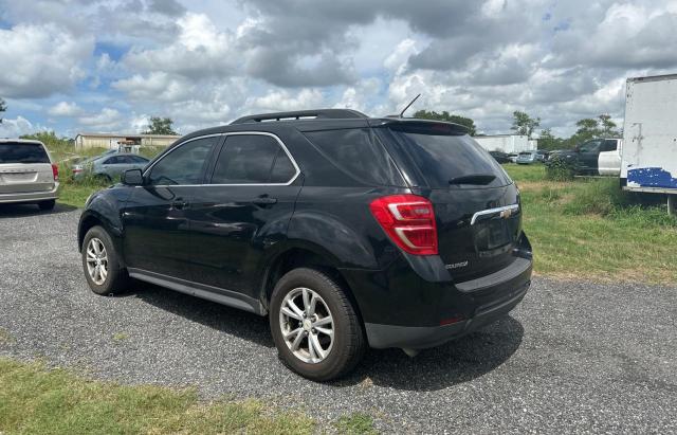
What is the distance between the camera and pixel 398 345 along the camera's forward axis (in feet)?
10.4

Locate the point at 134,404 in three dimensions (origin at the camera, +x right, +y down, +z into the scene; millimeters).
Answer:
(-1196, 1100, 3061)

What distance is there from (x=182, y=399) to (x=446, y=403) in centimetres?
161

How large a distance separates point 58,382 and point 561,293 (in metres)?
4.87

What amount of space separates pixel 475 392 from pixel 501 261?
2.94ft

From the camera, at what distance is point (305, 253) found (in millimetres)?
3535

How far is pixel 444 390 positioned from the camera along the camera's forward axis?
3404 mm

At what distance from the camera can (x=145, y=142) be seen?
65.5 m

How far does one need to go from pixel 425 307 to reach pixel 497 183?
1.22 m

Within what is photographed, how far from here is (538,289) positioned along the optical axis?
5.88m

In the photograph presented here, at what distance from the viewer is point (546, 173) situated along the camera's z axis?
20.3 m

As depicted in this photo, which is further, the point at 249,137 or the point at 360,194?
the point at 249,137

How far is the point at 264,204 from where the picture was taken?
3703 millimetres

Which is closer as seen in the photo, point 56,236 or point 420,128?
point 420,128

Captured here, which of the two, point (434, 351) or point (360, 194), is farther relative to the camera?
point (434, 351)

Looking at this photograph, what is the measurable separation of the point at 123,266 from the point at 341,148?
283cm

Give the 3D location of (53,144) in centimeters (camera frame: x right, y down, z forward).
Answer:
(-2146, -550, 3922)

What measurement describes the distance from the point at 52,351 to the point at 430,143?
3157mm

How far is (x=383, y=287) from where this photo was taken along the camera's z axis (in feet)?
10.2

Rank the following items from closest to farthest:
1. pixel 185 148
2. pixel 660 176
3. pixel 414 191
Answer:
pixel 414 191
pixel 185 148
pixel 660 176

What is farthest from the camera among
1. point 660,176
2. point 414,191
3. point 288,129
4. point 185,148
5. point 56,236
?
point 660,176

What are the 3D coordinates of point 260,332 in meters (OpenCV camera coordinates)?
(-0.66, 0.97, 4.39)

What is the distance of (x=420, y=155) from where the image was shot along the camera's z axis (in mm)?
3391
